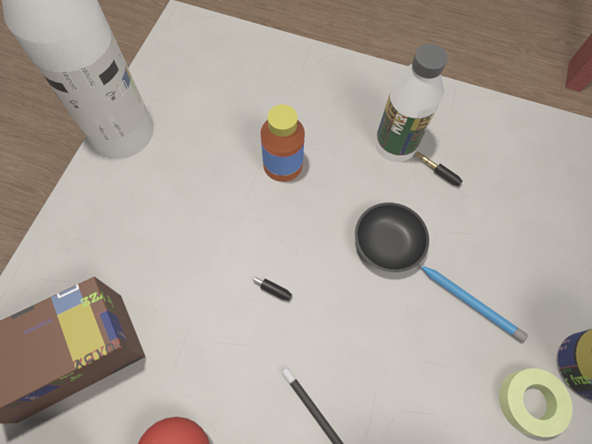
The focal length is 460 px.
Please report the distance between the lens and the bottle at (283,143). About 18.7 in from the camera.
Tell me: the bowl at (391,237) or point (12,25), which is nearer the camera? Point (12,25) is nearer.
What's the length of the vector from the bowl at (391,237) to the bottle at (283,143)? approx 6.3 in
So how far away from us is point (94,133) in this picture? 19.8 in from the camera.
How far into the scene is point (6,409), counting from the camera? The camera is 15.1 in from point (6,409).
